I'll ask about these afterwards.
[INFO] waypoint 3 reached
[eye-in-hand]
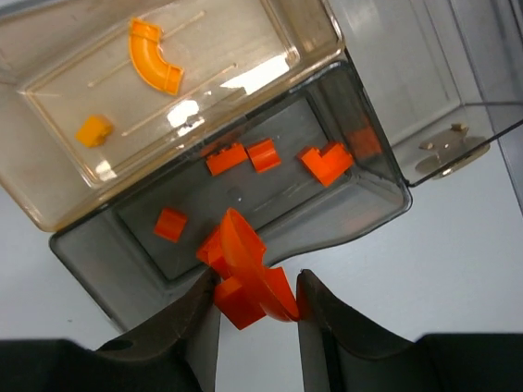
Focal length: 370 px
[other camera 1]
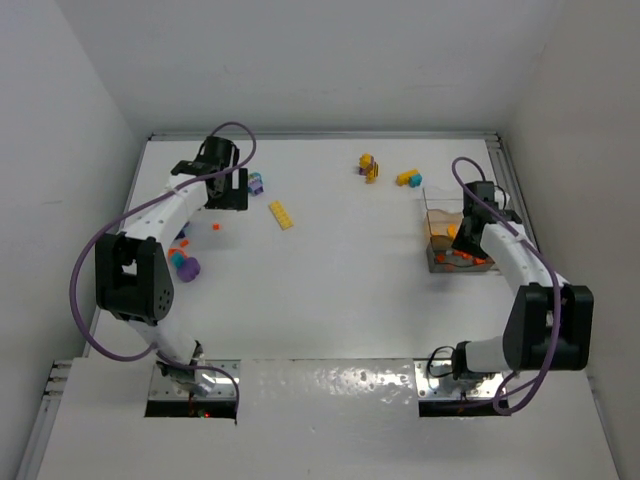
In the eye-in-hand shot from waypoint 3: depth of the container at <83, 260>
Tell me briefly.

Depth: 17.9 cm.

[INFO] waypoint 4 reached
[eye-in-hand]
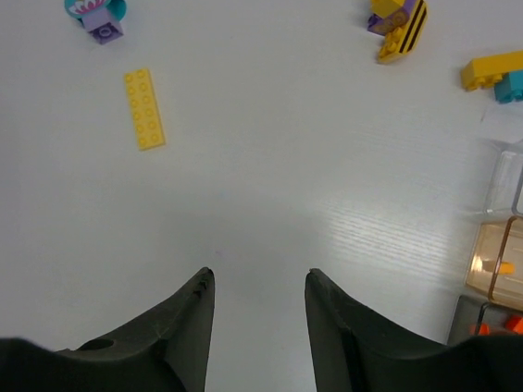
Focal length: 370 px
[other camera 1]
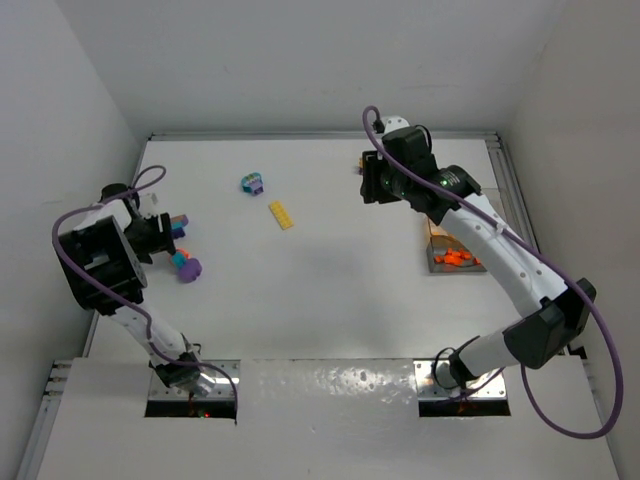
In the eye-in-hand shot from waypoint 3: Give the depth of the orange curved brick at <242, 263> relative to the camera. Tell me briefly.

It's 12.3 cm away.

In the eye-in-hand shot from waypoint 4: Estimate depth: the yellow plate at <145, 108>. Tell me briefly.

I'd say 43.0 cm.

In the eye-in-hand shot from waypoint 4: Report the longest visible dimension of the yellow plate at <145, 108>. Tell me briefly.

close to 9.6 cm

